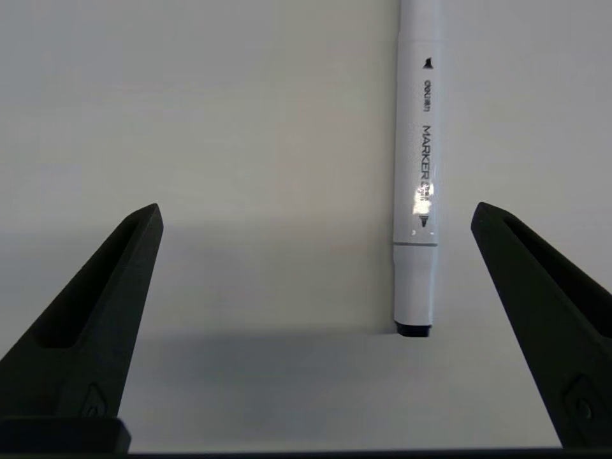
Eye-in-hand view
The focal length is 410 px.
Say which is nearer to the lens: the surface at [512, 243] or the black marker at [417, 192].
the surface at [512, 243]
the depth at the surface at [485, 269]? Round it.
18 cm
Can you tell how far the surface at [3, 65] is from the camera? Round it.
17 cm
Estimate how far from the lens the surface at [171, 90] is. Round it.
18 cm
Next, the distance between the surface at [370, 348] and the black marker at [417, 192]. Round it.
7 cm
